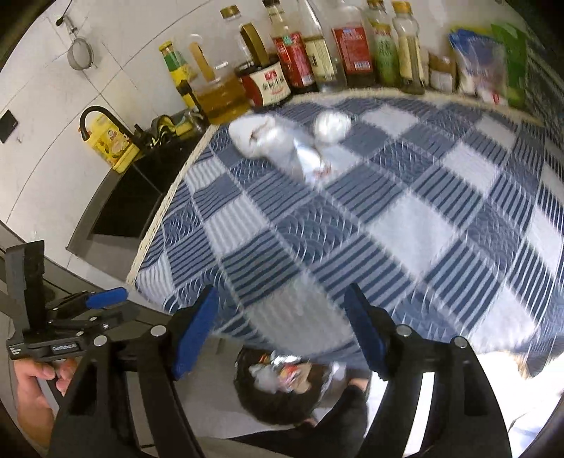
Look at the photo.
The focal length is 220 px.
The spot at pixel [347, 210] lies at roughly 8.8 inches from the camera.
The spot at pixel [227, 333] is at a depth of 8.2 inches.
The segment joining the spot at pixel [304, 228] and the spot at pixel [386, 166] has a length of 5.1 inches.
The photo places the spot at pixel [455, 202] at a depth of 7.0 inches.
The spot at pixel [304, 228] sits 9.1 inches from the camera.
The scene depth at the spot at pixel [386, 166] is 9.2 inches.
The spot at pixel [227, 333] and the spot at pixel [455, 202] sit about 11.3 inches from each other.
